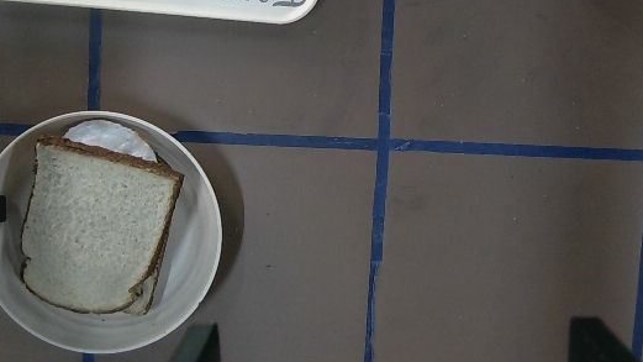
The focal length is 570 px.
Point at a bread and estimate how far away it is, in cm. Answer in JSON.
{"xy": [100, 209], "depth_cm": 44.5}
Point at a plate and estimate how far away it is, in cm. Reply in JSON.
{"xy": [190, 262], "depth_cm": 48.3}
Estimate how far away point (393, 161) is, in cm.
49.3
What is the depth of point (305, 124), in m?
0.488
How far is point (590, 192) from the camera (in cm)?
49.9
